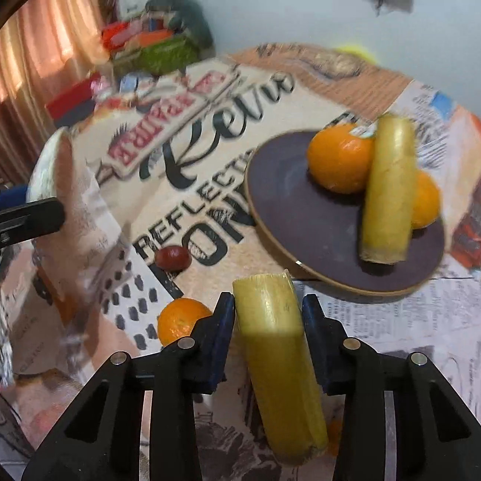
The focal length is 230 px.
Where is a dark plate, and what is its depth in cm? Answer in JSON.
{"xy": [295, 222], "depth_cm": 17.0}
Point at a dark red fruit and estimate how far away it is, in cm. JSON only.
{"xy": [172, 257], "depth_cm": 15.4}
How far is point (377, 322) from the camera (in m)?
0.141
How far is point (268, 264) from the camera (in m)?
0.165
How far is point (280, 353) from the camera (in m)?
0.100
